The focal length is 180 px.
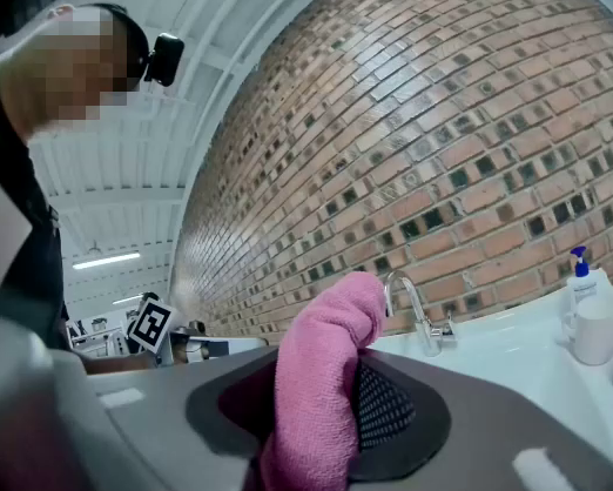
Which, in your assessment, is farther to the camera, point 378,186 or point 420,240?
point 378,186

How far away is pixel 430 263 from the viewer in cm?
41.4

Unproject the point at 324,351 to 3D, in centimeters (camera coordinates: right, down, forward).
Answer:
(0.8, 4.8, 7.2)

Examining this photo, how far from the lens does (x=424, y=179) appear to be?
1.330ft

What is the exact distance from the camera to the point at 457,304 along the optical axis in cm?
36.6

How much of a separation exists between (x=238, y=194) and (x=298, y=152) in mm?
513

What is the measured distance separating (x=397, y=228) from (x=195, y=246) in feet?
6.50

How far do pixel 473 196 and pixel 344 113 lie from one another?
1.577ft

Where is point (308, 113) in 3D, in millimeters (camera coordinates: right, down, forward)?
(0, -533, 638)

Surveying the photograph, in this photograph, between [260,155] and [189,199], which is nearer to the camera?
[260,155]

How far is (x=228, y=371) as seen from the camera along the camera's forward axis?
0.207 ft

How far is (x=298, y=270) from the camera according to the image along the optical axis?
29.62 inches

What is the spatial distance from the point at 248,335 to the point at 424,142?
142.7 centimetres

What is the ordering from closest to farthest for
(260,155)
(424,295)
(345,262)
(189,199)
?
(424,295) < (345,262) < (260,155) < (189,199)

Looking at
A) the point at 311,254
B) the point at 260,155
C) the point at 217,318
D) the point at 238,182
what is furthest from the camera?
the point at 217,318

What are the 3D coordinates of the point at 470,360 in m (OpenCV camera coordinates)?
(0.373, 0.257, 0.264)

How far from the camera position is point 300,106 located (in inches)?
26.07

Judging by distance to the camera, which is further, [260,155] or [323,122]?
[260,155]

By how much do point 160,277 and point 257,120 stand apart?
5108 millimetres

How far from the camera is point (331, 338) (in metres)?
0.08

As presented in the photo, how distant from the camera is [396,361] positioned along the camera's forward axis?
0.07 meters

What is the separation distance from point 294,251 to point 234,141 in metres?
0.86

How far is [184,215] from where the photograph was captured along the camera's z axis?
2.04 m
